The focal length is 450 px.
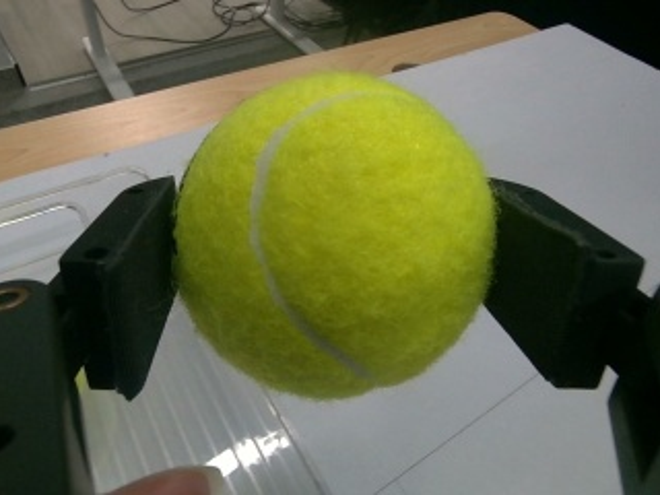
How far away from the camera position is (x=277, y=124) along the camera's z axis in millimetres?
84

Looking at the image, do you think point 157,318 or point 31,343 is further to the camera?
point 157,318

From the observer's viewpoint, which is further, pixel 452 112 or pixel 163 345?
pixel 452 112

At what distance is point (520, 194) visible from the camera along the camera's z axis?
102 millimetres

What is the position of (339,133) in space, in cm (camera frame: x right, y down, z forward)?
(0.2, -2.1, 8.2)

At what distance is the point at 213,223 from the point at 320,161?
0.94 inches

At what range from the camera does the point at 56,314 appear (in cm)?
6.9

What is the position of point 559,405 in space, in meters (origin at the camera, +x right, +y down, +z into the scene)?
(0.127, 0.088, 0.257)

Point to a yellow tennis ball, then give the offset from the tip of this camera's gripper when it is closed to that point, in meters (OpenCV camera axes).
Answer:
(335, 234), offset (0.004, 0.002, -0.028)

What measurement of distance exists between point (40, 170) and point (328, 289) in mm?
364

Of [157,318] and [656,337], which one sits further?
[157,318]

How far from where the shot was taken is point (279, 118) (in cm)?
8.5

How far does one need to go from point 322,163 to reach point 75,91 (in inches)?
71.95

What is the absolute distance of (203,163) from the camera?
0.090 metres

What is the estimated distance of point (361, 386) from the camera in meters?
0.092

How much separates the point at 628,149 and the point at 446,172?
1.435 ft

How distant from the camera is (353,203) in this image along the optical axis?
8.0 cm

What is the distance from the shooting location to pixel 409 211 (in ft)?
0.269
